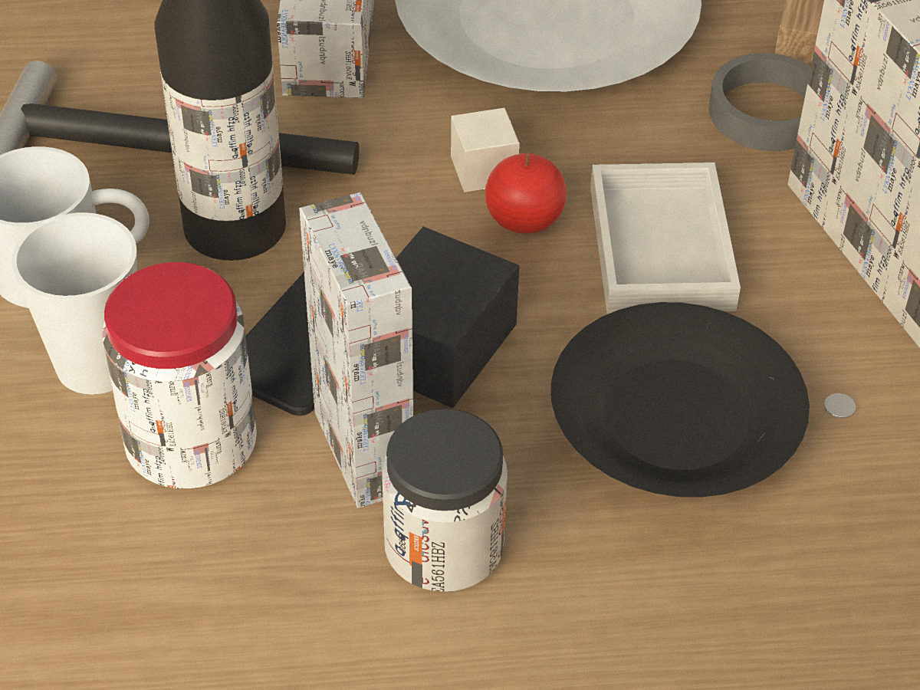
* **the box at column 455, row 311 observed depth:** 117.4 centimeters
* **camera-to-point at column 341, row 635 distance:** 107.2 centimeters
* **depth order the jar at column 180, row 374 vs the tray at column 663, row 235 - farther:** the tray
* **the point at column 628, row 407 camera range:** 119.3 centimeters
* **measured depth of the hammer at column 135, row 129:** 135.2 centimeters
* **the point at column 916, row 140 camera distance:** 116.6 centimeters
